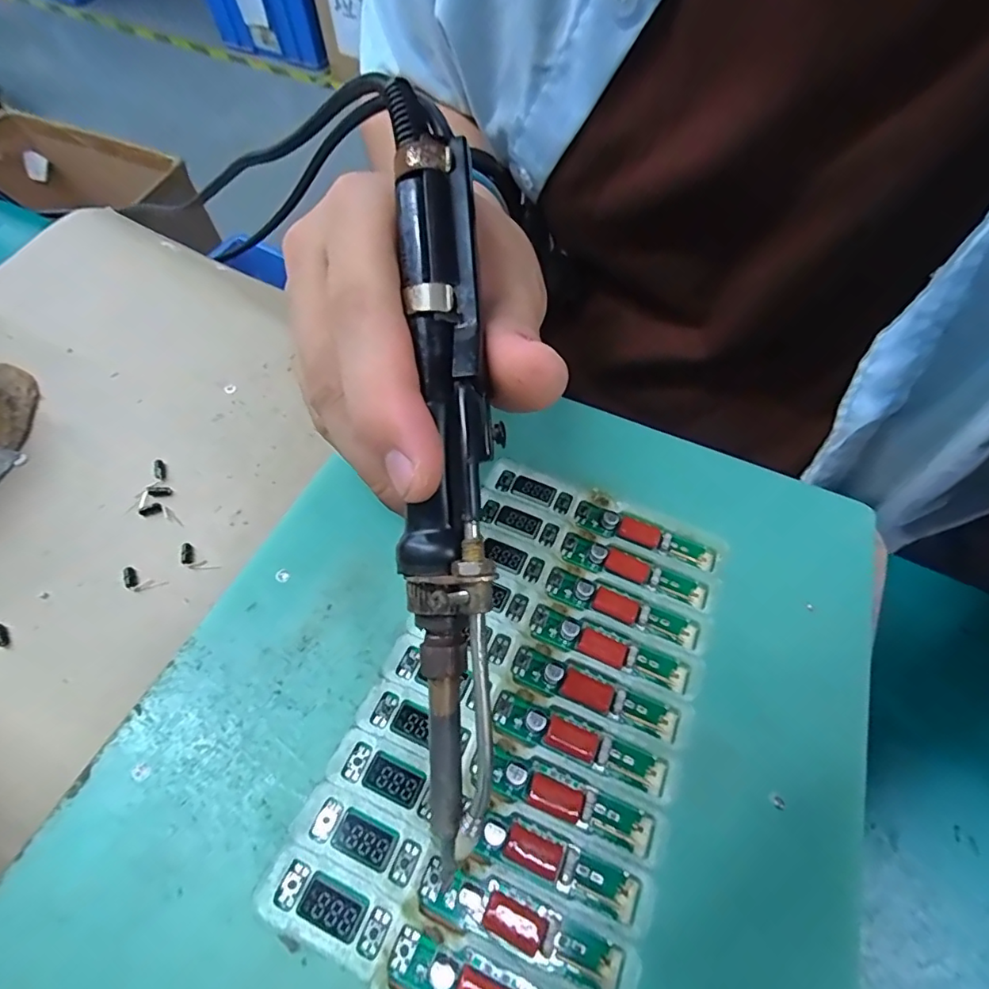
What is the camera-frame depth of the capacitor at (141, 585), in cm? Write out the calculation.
Opposite edges: (123, 568), (166, 585)
True size across the line of sight ≈ 2.0 cm
Apparent size = √((166 - 123)² + (585 - 568)²) = 46 px
Focal length ≈ 540 px
Distance from the camera = focal length · true size / apparent size = 540 · 2.0 / 46 = 23.5 cm
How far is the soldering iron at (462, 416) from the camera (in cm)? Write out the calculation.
Opposite edges: (421, 102), (447, 885)
True size across the line of sight ≈ 20.1 cm
Apparent size = √((447 - 421)² + (885 - 102)²) = 783 px
Distance from the camera = focal length · true size / apparent size = 540 · 20.1 / 783 = 13.9 cm
